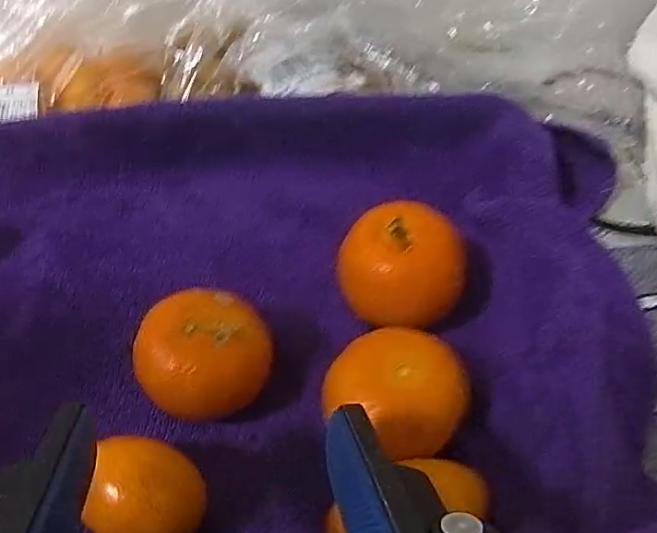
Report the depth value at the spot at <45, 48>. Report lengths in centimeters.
I'd estimate 30.9 centimeters.
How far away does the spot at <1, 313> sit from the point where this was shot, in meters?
Its depth is about 0.205 meters.
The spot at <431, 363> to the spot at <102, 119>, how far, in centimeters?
The distance is about 19.4 centimeters.
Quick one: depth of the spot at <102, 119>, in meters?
Estimated at 0.250 meters.
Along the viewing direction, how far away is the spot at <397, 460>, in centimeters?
14.3 centimeters.
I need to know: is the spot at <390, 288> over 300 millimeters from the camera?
No
